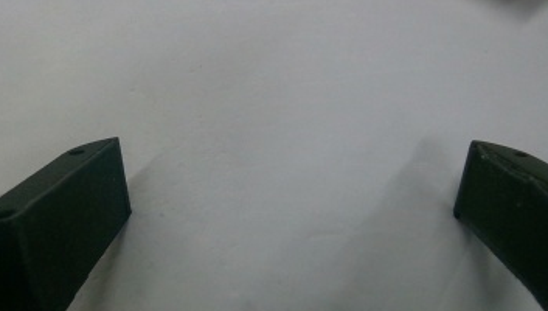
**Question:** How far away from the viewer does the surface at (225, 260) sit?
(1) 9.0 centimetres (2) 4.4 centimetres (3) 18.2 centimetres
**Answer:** (1)

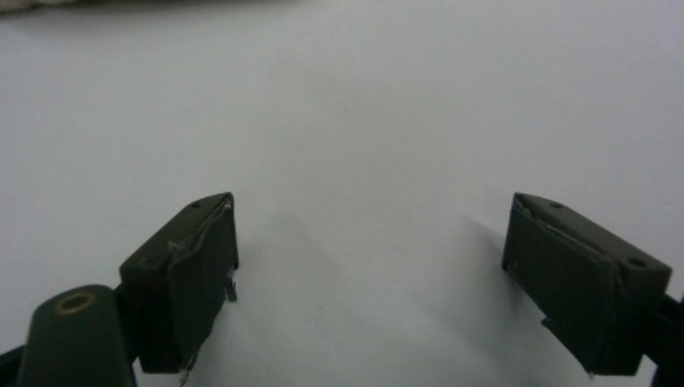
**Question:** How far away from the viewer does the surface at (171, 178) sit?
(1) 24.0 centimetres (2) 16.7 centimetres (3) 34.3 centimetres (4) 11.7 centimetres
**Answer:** (4)

